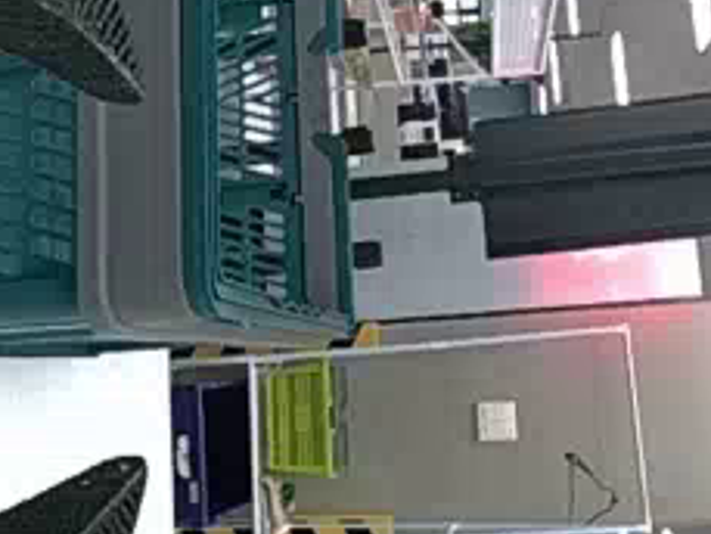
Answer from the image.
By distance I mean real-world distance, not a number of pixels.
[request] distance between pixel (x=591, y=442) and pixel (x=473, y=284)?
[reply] 0.64 m
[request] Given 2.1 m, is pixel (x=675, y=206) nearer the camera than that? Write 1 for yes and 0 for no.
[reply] 1
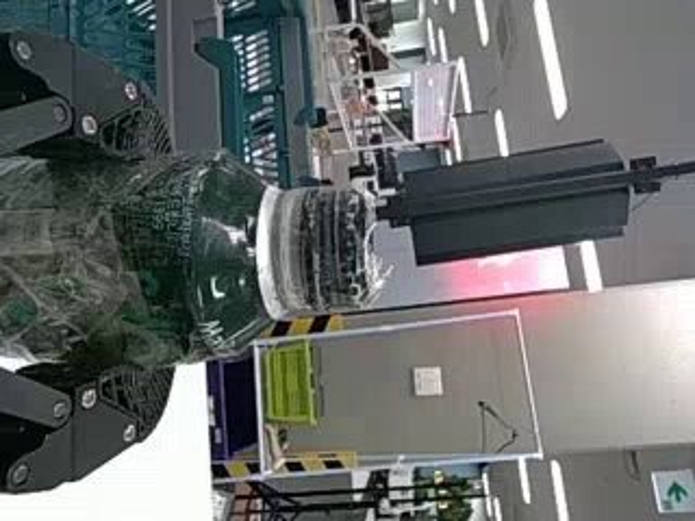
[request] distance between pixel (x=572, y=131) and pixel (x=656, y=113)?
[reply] 1.20 m
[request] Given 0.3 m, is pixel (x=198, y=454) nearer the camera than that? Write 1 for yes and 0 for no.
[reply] 0
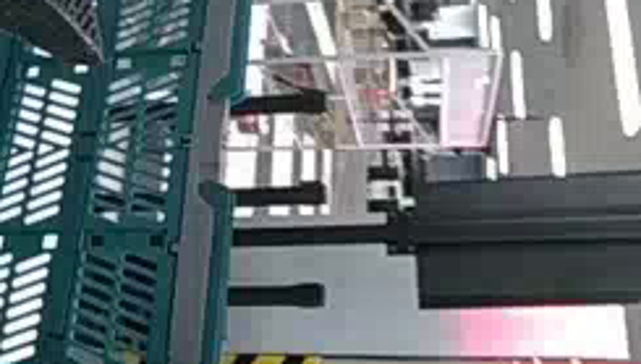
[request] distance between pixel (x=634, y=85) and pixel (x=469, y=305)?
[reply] 3.37 m
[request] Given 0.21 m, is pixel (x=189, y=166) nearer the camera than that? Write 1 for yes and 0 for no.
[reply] 0
